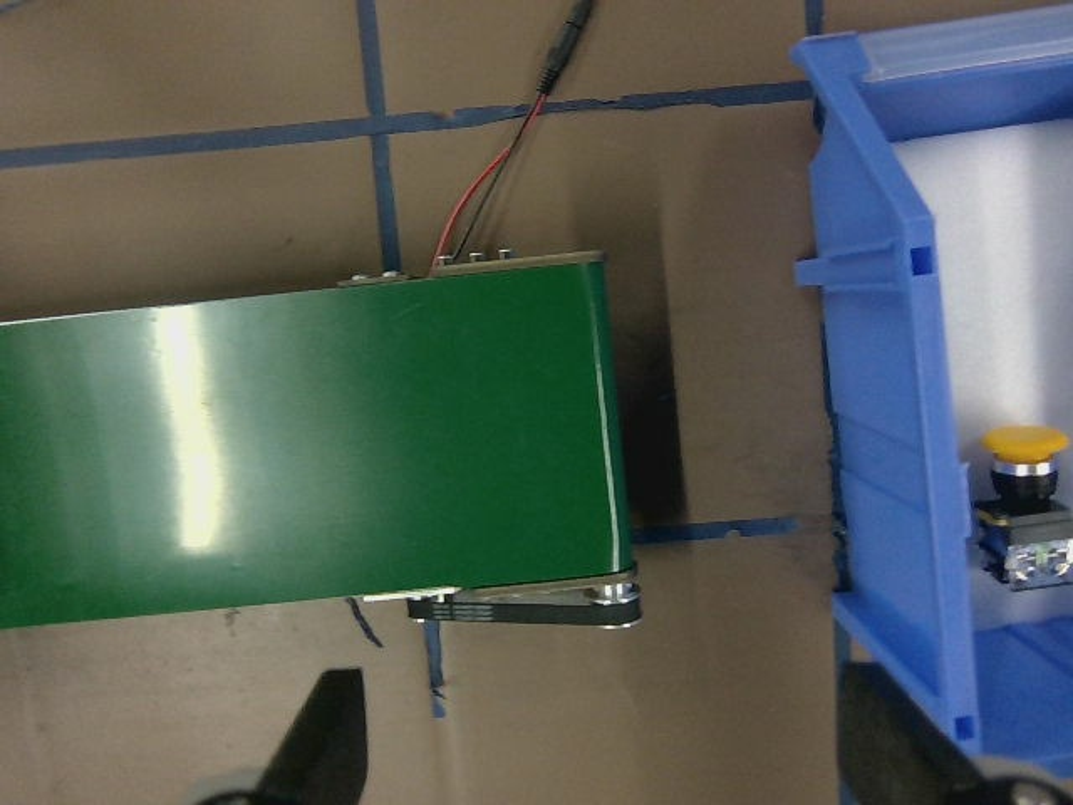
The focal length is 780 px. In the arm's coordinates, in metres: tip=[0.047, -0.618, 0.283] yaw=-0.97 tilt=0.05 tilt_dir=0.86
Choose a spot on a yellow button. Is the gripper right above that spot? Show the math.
Yellow button: at (1015, 443)
Spot straight below the gripper: (573, 497)
Gap right in the picture ≈ 0.219 m
Gap up in the picture ≈ 0.019 m
Picture right, in the arm's axes = (cos(yaw), sin(yaw)) = (cos(-0.97), sin(-0.97)) = (0.565, -0.825)
Picture up, in the arm's axes = (-sin(yaw), cos(yaw)) = (0.825, 0.565)
Move = gap right × picture right + gap up × picture up = 0.219 × (0.565, -0.825) + 0.019 × (0.825, 0.565) = (0.139, -0.170) m
New position = tip + move = (0.047, -0.618) + (0.139, -0.170) = (0.186, -0.788) m
Length of the move = √(0.139² + (-0.170)²) = 0.220 m
Lined up (within 0.02 m)? 0.220 ≥ 0.02, so no
